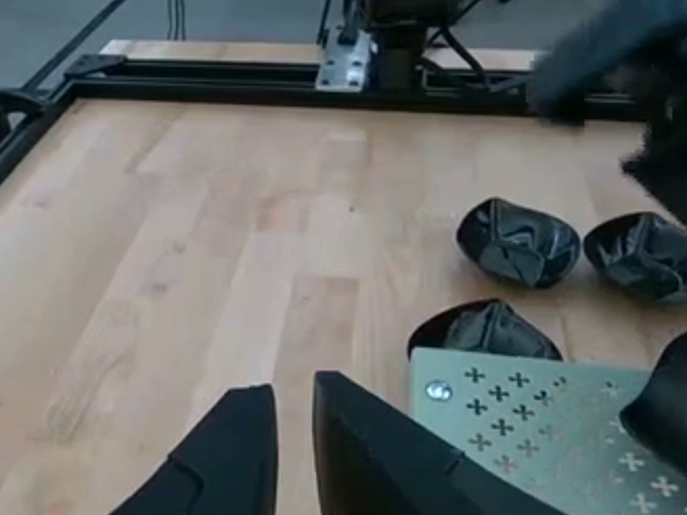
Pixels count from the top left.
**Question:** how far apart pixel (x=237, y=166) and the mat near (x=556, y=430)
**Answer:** 18.2 inches.

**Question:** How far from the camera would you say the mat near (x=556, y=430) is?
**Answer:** 9.9 inches.

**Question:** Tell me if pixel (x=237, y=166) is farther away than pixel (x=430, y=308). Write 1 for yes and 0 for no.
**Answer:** 1

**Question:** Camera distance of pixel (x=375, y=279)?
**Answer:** 20.7 inches.

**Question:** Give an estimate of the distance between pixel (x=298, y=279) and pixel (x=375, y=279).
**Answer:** 2.3 inches.

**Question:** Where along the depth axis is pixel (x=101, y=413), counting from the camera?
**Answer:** 16.0 inches.

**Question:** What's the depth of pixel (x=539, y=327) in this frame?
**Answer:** 19.5 inches.

